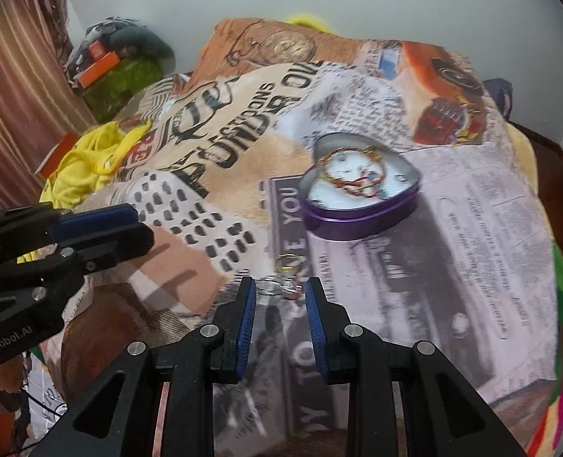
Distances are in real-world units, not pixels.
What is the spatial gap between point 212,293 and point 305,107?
0.705 feet

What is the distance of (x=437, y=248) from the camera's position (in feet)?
0.516

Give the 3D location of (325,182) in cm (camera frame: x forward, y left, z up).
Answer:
(18.3, -3.4, 3.6)

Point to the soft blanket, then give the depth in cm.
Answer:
(479,241), 15.0 cm

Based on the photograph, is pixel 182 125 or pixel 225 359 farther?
pixel 182 125

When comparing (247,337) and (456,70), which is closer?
(247,337)

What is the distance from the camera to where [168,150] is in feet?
0.834

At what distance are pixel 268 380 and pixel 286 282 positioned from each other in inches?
2.68

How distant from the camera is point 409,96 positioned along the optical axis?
25.7cm

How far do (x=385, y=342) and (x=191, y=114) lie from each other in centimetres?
34.8

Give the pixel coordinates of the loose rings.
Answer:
(285,276)

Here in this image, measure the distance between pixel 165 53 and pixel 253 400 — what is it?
1.813 meters

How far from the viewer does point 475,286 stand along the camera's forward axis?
13.1cm

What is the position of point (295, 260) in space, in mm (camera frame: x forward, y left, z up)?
(175, -10, -23)

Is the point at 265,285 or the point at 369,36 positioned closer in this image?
the point at 265,285

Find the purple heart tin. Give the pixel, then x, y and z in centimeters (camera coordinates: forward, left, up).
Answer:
(358, 218), at (16.0, -5.3, 0.7)

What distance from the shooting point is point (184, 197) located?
0.191 m

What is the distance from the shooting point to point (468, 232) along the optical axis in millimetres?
157

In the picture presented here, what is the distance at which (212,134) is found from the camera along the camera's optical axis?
25.8 cm

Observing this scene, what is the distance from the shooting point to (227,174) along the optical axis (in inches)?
8.32
